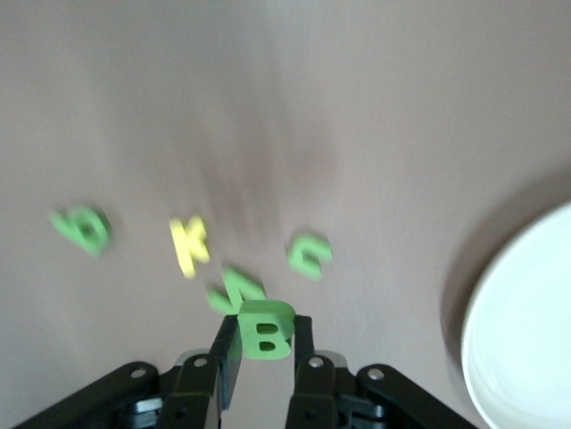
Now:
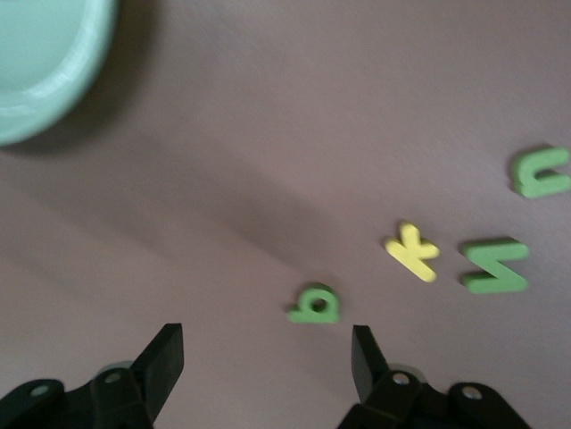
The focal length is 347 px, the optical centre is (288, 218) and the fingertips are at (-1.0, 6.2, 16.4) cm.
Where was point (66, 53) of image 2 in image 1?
out of view
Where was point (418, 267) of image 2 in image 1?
[185, 259]
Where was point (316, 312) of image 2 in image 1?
[80, 232]
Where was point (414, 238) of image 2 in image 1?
[197, 233]
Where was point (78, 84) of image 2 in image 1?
out of view
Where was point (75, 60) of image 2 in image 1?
out of view
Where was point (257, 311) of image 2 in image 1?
[28, 194]
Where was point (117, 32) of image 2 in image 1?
out of view
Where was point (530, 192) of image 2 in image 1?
[292, 263]
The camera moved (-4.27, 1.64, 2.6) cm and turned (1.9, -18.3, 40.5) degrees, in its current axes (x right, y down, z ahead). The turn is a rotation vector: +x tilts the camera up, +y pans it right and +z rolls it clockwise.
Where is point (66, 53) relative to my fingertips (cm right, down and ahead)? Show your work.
Same point in image 1: out of view, so can't triangulate
Estimated depth ≈ 20.1 cm
Right of the camera ≈ -13.0 cm
Down from the camera ≈ -9.7 cm
From the fingertips = (right, down, depth) − fingertips = (-13.0, -9.7, 20.1) − (-1.0, 6.2, 16.4) = (-12.0, -15.9, 3.7) cm
Between the fingers? no
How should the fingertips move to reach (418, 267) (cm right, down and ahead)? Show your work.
Same point in image 1: (185, 259)
Lens distortion: small
Without the rotation = (185, 259) rotated by (-1.9, 18.3, -40.5) degrees = (343, 287)
Disparity in x = 343 − 418 = -75 px
Pixels from centre = 343 − 288 = 55 px
Depth = (focal length × move right − pixels from centre × move ahead) / disparity = (347 × (-4.27) − 55 × 2.6) / (-75) = (-1481.69 − 143) / (-75) = -1624.69 / (-75) = 21.7 cm
Right of the camera = (x − centre x) × depth / focal length = (418 − 288) × 21.7 / 347 = 8.1 cm
Down from the camera = (y − centre y) × depth / focal length = (267 − 218) × 21.7 / 347 = 3.1 cm
From the fingertips = (right, down, depth) − fingertips = (8.1, 3.1, 21.7) − (-1.0, 6.2, 16.4) = (9.1, -3.1, 5.3) cm
Between the fingers? no
